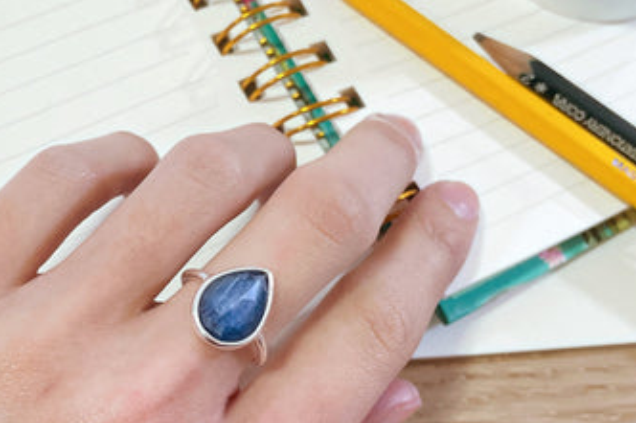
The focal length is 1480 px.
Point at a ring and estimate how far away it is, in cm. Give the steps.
Position in the image: (232, 309)
Edges: (205, 270), (267, 356)
Span in the image = √((267 − 205)² + (356 − 270)²) = 106 px
Actual span ≈ 1.9 cm
Distance = focal length × actual span / span in the image = 1480 × 1.9 / 106 = 26.5 cm
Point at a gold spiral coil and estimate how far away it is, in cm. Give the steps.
Position in the image: (257, 22)
Edges: (213, 41), (301, 2)
Span in the image = √((301 − 213)² + (41 − 2)²) = 96 px
Actual span ≈ 2.0 cm
Distance = focal length × actual span / span in the image = 1480 × 2.0 / 96 = 30.8 cm
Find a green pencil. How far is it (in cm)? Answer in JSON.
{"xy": [533, 267], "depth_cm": 29.4}
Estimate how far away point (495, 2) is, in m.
0.312
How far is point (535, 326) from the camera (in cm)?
29.2
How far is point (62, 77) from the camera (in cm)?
30.1
